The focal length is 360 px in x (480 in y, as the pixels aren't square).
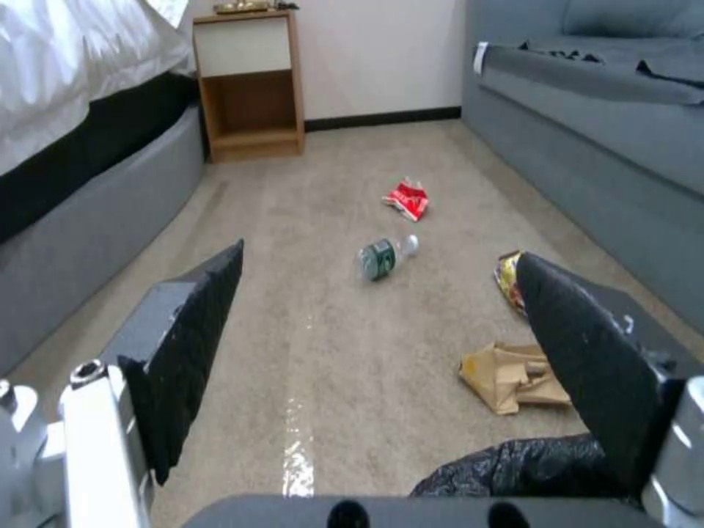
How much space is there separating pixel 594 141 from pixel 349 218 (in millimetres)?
657

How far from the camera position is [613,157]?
0.817 metres

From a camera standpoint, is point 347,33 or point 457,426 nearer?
point 457,426

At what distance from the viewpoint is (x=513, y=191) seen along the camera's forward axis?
1.199 meters

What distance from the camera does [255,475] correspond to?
515 mm

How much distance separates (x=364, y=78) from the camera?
1.828 metres

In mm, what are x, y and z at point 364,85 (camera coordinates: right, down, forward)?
(59, -683, 1840)

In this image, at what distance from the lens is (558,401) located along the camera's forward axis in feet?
1.812

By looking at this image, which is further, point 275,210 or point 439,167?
point 439,167

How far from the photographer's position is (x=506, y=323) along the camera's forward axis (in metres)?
0.721

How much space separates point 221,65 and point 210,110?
0.169m

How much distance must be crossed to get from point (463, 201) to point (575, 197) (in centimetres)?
31.1

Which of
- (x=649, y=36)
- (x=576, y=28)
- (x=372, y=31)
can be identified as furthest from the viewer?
(x=372, y=31)

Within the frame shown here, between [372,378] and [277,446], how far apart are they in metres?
0.184

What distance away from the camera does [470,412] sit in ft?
1.885

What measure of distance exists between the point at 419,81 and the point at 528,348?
59.62 inches

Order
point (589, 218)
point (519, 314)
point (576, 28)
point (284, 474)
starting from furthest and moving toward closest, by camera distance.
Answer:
point (576, 28), point (589, 218), point (519, 314), point (284, 474)

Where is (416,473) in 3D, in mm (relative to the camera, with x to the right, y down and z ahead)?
(89, 224, 507)

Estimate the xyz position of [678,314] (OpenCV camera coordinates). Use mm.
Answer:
(640, 76, 703)

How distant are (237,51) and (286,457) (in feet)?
4.263

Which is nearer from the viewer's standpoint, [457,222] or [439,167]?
[457,222]

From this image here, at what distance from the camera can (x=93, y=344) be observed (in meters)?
0.732

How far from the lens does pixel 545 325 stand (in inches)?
4.71
